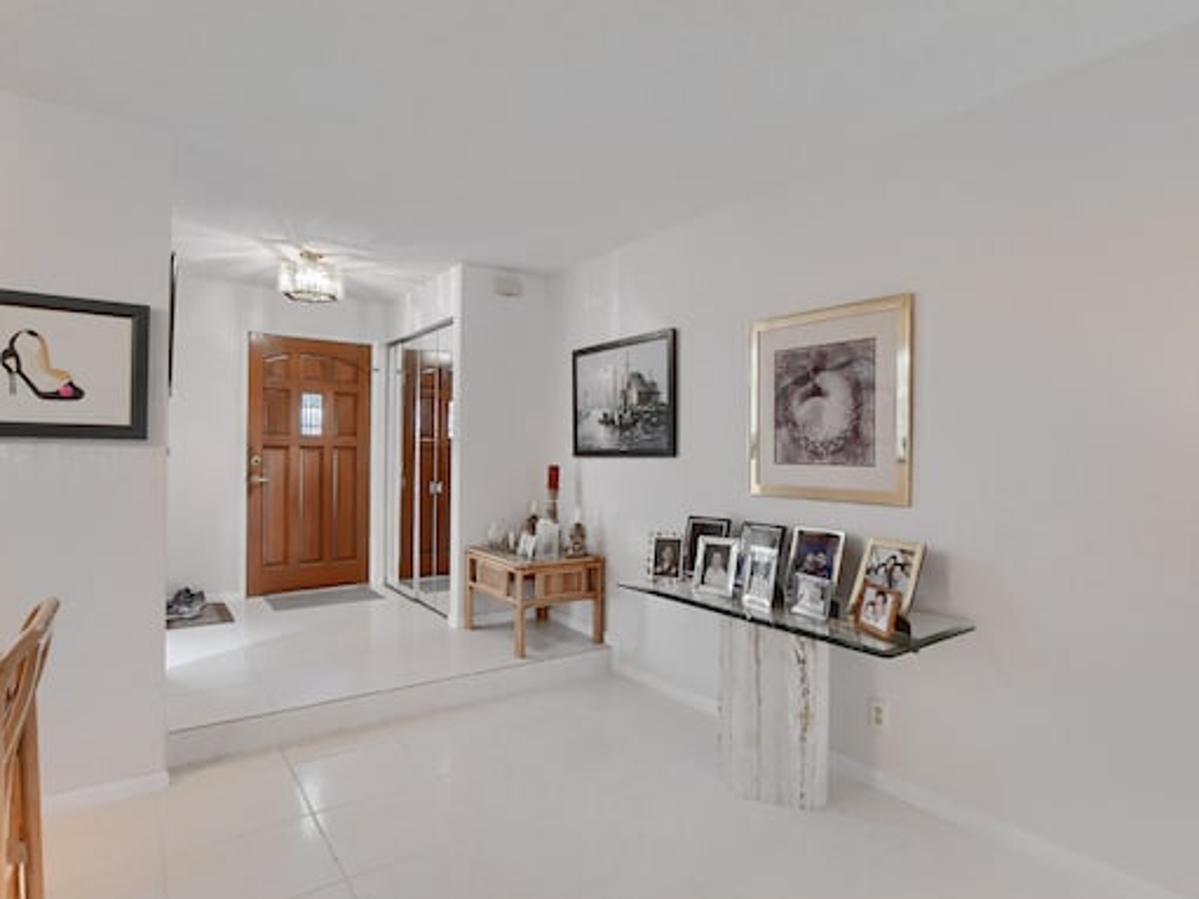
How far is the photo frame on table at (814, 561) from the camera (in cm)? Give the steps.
Endpoints: (794, 529), (794, 603)
True size ≈ 29.2 cm
Size in the image = 603 - 529 = 74 px
Focal length ≈ 690 px
Distance = focal length × true size / size in the image = 690 × 29.2 / 74 = 272.3 cm
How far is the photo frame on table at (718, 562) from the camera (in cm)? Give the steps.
Endpoints: (722, 537), (722, 596)
True size ≈ 25.0 cm
Size in the image = 596 - 537 = 59 px
Distance = focal length × true size / size in the image = 690 × 25.0 / 59 = 292.4 cm
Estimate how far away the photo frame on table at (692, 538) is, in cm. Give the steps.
Endpoints: (688, 515), (688, 575)
True size ≈ 27.9 cm
Size in the image = 575 - 515 = 60 px
Distance = focal length × true size / size in the image = 690 × 27.9 / 60 = 320.9 cm
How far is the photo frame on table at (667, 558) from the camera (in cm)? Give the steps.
Endpoints: (664, 533), (664, 578)
True size ≈ 21.0 cm
Size in the image = 578 - 533 = 45 px
Distance = focal length × true size / size in the image = 690 × 21.0 / 45 = 322.0 cm
